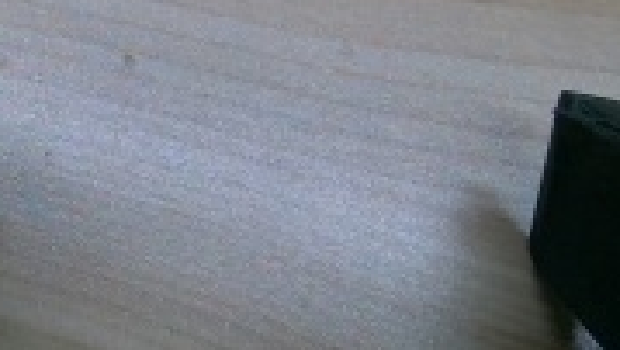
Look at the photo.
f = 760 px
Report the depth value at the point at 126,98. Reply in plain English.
The estimated depth of the point at 126,98 from the camera is 4 in.

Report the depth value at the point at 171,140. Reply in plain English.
The estimated depth of the point at 171,140 from the camera is 4 in.

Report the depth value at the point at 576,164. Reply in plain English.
The estimated depth of the point at 576,164 from the camera is 3 in.

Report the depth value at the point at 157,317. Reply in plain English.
The estimated depth of the point at 157,317 from the camera is 4 in.

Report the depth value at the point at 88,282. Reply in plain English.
The estimated depth of the point at 88,282 from the camera is 4 in.

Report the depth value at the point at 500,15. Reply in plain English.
The estimated depth of the point at 500,15 from the camera is 5 in.

